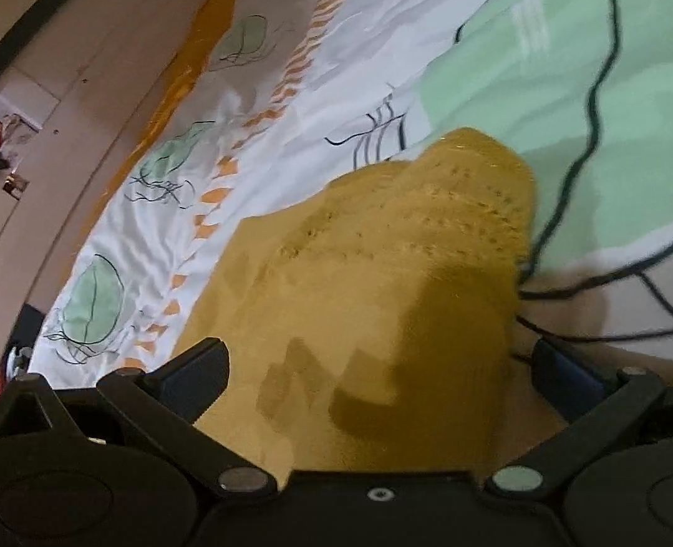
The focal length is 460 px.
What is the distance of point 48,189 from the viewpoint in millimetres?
785

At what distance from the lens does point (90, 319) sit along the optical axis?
0.56 meters

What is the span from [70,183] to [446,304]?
907mm

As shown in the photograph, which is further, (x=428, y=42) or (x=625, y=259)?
(x=428, y=42)

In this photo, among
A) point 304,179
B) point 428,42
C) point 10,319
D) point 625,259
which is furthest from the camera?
point 10,319

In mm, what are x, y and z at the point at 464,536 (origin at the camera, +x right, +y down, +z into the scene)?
(16, 35, 52)

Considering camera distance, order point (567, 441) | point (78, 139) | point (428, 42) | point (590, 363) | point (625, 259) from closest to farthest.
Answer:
point (567, 441), point (590, 363), point (625, 259), point (428, 42), point (78, 139)

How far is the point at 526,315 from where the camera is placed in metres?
0.13

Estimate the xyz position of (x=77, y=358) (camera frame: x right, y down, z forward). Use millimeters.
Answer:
(-337, 114, 530)

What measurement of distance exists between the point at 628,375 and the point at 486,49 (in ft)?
0.64

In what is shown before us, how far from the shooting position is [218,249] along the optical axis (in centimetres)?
39.1

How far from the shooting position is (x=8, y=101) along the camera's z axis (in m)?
0.74

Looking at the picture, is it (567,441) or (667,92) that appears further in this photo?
(667,92)

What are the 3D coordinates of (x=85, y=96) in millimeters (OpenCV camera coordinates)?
(-546, -359, 835)

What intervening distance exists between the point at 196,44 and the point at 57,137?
14.02 inches

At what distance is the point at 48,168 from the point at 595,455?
98.6cm

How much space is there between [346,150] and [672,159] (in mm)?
214

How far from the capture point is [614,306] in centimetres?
10.9

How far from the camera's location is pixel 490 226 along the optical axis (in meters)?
0.13

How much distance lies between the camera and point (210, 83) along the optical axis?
2.222ft

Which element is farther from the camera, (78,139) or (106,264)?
(78,139)

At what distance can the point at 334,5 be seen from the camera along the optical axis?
0.55 meters

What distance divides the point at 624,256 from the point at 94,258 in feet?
2.14
